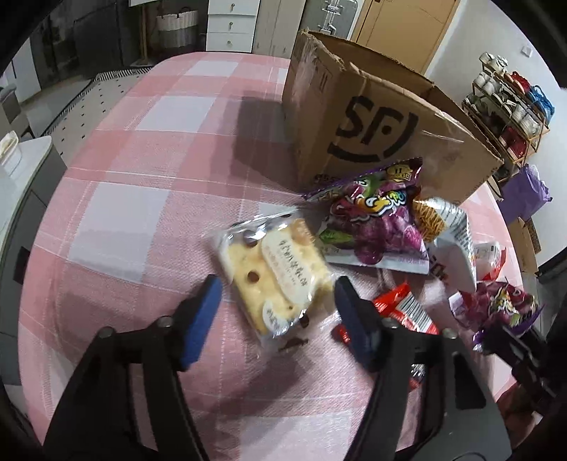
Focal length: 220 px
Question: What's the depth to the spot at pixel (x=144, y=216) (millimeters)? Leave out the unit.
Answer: 164

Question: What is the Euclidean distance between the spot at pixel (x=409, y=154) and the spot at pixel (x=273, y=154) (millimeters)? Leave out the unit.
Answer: 139

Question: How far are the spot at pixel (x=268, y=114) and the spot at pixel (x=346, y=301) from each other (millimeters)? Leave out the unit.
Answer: 256

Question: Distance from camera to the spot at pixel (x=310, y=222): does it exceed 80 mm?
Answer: Yes

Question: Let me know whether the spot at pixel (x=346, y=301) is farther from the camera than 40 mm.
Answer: Yes

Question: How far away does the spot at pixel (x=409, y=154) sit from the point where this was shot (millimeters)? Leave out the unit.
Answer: 151

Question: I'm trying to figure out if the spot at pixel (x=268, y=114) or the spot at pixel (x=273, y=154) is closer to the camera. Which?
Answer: spot at pixel (x=273, y=154)

